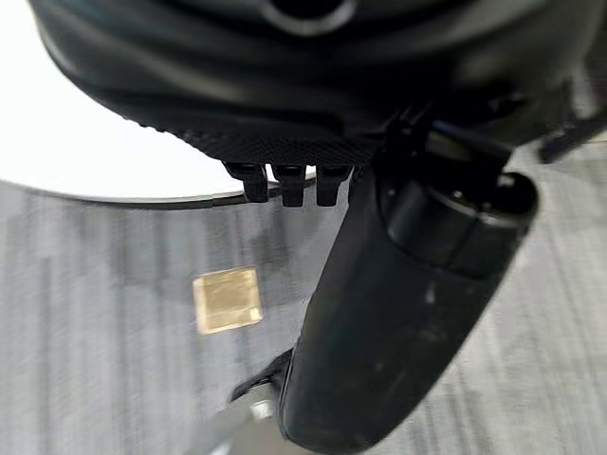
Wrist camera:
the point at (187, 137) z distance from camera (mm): 72
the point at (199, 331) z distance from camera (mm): 576
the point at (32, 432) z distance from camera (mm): 511
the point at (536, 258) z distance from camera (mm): 676
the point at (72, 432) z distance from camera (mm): 518
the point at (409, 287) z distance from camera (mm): 49
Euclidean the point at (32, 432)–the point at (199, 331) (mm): 340
